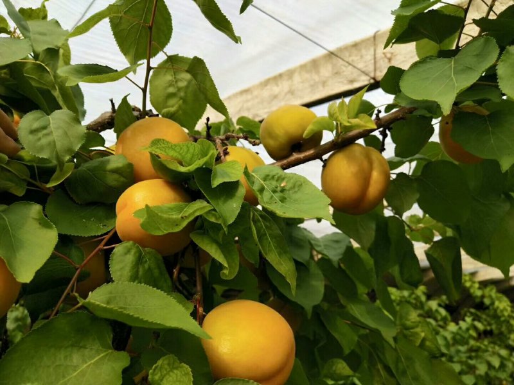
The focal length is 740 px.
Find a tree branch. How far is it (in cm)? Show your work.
Position in the image: (342, 140)
Edge pixels: (270, 165), (415, 108)
Size in pixels = sqrt((415 - 270)^2 + (165 - 108)^2) = 156 px
Real size ≈ 12.8 cm
Distance = focal length * real size / size in pixels = 740 * 12.8 / 156 = 60.7 cm
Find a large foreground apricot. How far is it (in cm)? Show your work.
Position in the image: (151, 199)
Edge pixels: (133, 185), (173, 253)
Size in pixels = sqrt((173 - 133)^2 + (253 - 185)^2) = 79 px
Real size ≈ 5.2 cm
Distance = focal length * real size / size in pixels = 740 * 5.2 / 79 = 48.7 cm
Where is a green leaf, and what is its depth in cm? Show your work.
Position in the image: (141, 307)
Edge pixels: (90, 294), (207, 335)
Size in pixels = sqrt((207 - 90)^2 + (335 - 294)^2) = 124 px
Real size ≈ 7.1 cm
Distance = focal length * real size / size in pixels = 740 * 7.1 / 124 = 42.4 cm
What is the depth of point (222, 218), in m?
0.462
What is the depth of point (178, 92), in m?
0.613
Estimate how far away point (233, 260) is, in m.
0.479
